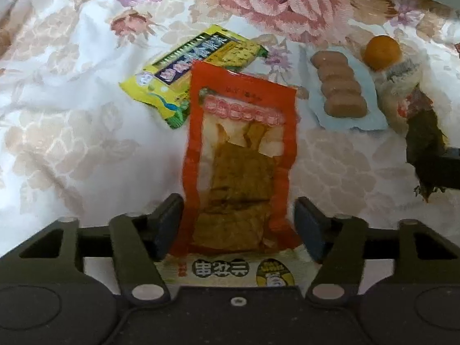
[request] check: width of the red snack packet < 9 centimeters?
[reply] Yes
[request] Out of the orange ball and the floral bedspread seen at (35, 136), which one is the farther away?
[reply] The orange ball
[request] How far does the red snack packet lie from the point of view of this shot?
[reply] 17.8 centimeters
